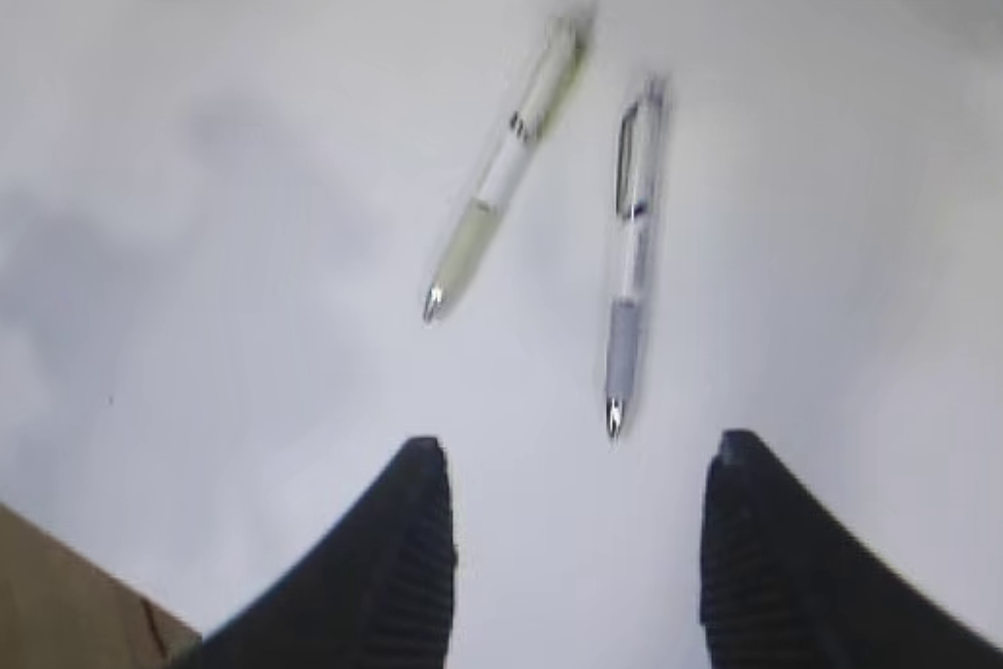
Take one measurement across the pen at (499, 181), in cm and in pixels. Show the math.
Physical size ≈ 14.3 cm
Opposite edges: (433, 320), (583, 9)
Apparent size = √((583 - 433)² + (320 - 9)²) = 345 px
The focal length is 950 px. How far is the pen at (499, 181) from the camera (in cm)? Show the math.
Depth = focal length · physical size / apparent size = 950 · 14.3 / 345 = 39.4 cm
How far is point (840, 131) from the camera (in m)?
0.36
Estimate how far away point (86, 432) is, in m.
0.43
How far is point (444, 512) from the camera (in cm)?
11.0
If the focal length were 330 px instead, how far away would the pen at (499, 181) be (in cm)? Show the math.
Depth = focal length · physical size / apparent size = 330 · 14.3 / 345 = 13.7 cm
